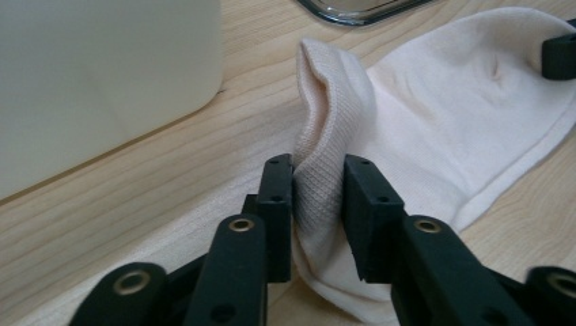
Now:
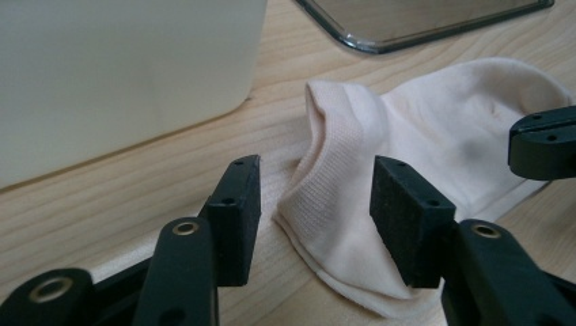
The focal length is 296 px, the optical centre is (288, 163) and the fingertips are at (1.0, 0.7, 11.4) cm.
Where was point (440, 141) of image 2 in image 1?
[432, 117]
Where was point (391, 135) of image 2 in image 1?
[378, 115]
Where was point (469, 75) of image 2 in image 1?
[471, 32]
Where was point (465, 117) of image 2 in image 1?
[461, 85]
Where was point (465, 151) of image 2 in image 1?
[461, 125]
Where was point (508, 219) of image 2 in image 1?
[511, 194]
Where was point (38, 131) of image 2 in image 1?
out of view
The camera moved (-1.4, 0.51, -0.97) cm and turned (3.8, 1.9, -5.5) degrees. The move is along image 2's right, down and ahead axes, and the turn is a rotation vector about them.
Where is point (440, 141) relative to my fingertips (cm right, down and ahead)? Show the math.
In image 1: (432, 117)
Lens distortion: small
Corrected for the turn = (432, 117) rotated by (-3.8, -1.9, 5.5) degrees = (422, 151)
Shift in x = 422 - 440 = -18 px
Pixels from centre = 422 - 288 = 134 px
Depth = (focal length * move right - pixels from centre * move ahead) / shift = (296 * (-1.4) - 134 * (-0.97)) / (-18) = (-414.4 - (-129.98)) / (-18) = -284.42 / (-18) = 15.8 cm
Right of the camera = (x - centre x) * depth / focal length = (440 - 288) * 15.8 / 296 = 8.1 cm
Down from the camera = (y - centre y) * depth / focal length = (141 - 163) * 15.8 / 296 = -1.2 cm
From the fingertips = (right, down, depth) - fingertips = (8.1, -1.2, 15.8) - (1.0, 0.7, 11.4) = (7.1, -1.9, 4.4) cm
If I closed now, would that point be between the fingertips? no
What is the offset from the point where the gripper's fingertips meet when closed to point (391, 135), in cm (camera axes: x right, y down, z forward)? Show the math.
In image 1: (378, 115)
Lens distortion: small
Corrected for the turn = (378, 115) rotated by (-3.8, -1.9, 5.5) degrees = (370, 143)
Shift in x = 370 - 391 = -21 px
Pixels from centre = 370 - 288 = 82 px
Depth = (focal length * move right - pixels from centre * move ahead) / shift = (296 * (-1.4) - 82 * (-0.97)) / (-21) = (-414.4 - (-79.54)) / (-21) = -334.86 / (-21) = 15.9 cm
Right of the camera = (x - centre x) * depth / focal length = (391 - 288) * 15.9 / 296 = 5.5 cm
Down from the camera = (y - centre y) * depth / focal length = (135 - 163) * 15.9 / 296 = -1.5 cm
From the fingertips = (right, down, depth) - fingertips = (5.5, -1.5, 15.9) - (1.0, 0.7, 11.4) = (4.5, -2.2, 4.5) cm
If I closed now, would that point be between the fingertips? no
